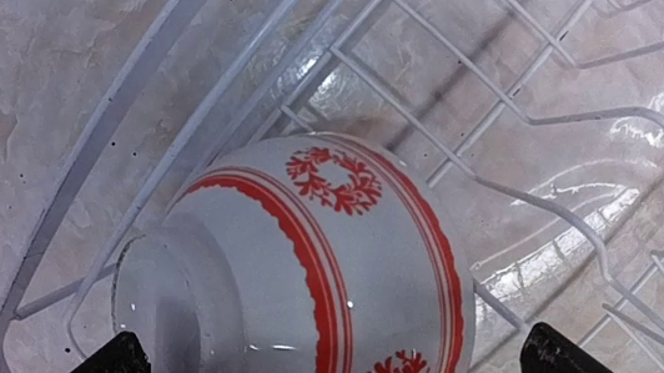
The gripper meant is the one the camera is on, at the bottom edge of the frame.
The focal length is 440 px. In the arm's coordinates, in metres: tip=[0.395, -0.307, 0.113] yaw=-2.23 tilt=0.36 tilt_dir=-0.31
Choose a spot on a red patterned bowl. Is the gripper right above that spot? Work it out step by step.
Red patterned bowl: at (296, 301)
Where the gripper would land: (332, 357)
Offset right in the picture ≈ -0.007 m
Offset up in the picture ≈ 0.017 m
Picture right, in the arm's axes = (cos(yaw), sin(yaw)) = (cos(-2.23), sin(-2.23)) = (-0.612, -0.790)
Picture up, in the arm's axes = (-sin(yaw), cos(yaw)) = (0.790, -0.612)
Move = offset right * picture right + offset up * picture up = -0.007 * (-0.612, -0.790) + 0.017 * (0.790, -0.612) = (0.018, -0.005) m
Target = tip + move = (0.395, -0.307) + (0.018, -0.005) = (0.413, -0.312) m
Distance to move = sqrt(0.018^2 + (-0.005)^2) = 0.019 m
Lined up (within 0.02 m)? 0.019 < 0.02, so yes
